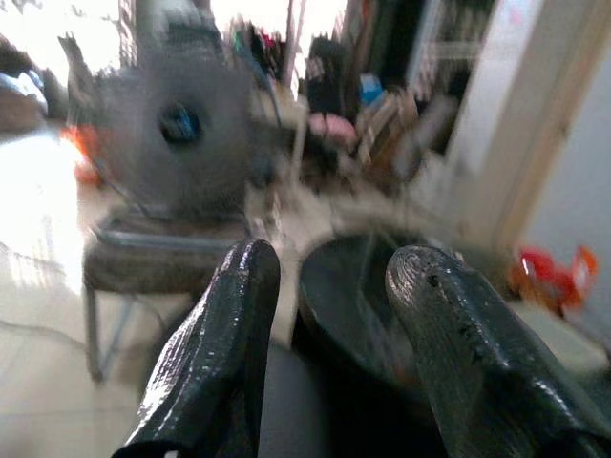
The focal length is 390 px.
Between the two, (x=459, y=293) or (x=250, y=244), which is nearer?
(x=459, y=293)

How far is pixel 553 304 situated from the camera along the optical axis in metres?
0.993

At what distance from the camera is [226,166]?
3.121 feet

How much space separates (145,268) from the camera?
2.981 feet

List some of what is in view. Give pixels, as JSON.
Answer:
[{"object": "round black glass table", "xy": [372, 285]}]

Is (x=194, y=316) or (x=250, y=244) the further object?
(x=250, y=244)

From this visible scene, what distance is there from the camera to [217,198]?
99.6 centimetres

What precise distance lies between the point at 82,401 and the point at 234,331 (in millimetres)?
1146

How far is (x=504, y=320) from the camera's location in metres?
0.066

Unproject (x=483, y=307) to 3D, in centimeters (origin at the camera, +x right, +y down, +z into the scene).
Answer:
(3.2, 1.4, 6.9)

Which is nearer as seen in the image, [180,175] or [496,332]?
[496,332]

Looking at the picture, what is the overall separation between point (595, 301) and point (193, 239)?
1.047m

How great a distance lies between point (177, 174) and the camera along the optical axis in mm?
931

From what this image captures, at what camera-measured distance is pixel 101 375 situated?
105.8 centimetres

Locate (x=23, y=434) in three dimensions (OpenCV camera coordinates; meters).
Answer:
(-0.632, 0.464, 0.875)

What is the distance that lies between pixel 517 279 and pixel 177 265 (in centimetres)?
92.3

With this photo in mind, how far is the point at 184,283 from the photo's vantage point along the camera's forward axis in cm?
93.4

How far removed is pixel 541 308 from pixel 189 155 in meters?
0.913
